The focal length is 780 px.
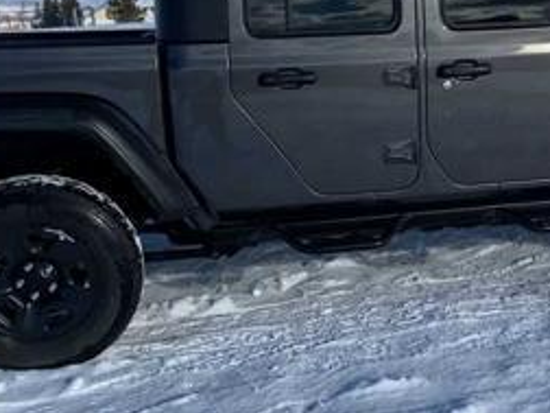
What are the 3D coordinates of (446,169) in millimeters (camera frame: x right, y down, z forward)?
(787, -173, 3555)

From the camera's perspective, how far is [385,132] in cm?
347

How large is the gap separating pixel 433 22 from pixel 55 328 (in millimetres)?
2093

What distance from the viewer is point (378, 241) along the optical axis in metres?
3.59

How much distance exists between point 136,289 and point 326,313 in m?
0.92

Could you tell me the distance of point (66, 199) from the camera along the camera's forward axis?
10.6ft

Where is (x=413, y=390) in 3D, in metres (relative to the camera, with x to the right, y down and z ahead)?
(0.52, 0.68, 2.98)

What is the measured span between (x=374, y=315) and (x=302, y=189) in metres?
0.68

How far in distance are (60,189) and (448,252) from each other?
7.28ft

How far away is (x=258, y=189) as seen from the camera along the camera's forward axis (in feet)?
11.4

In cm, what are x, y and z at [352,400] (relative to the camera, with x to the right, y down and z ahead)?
(29, 71, 293)

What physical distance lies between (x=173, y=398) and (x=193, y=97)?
122 centimetres

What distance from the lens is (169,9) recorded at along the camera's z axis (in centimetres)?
331

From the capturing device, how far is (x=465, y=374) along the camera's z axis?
3.06 metres

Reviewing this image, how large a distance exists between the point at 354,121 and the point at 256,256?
4.38ft

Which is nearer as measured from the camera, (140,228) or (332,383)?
(332,383)

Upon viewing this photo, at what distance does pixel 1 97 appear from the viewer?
3.19 m

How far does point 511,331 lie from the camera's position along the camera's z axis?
11.2 feet

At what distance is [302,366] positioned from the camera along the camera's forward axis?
10.6ft
